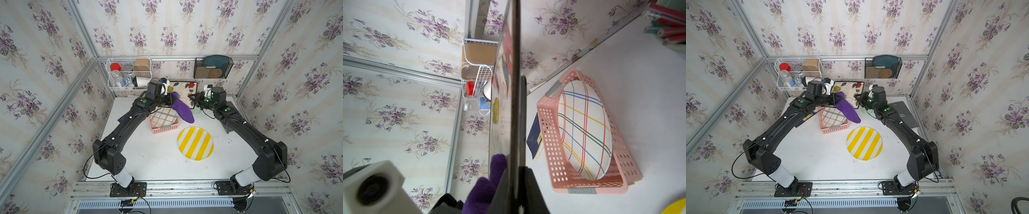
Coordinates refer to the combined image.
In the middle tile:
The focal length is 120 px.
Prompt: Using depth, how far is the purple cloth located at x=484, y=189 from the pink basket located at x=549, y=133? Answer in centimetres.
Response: 39.9cm

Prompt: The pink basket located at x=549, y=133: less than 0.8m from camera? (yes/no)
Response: Yes

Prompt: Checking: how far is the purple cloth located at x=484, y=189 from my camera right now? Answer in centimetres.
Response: 8.4cm

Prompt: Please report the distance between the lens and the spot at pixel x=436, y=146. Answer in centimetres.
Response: 61.8cm

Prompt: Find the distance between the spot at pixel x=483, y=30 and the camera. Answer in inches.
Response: 16.5in

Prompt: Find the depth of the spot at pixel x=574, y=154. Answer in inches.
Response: 15.1in

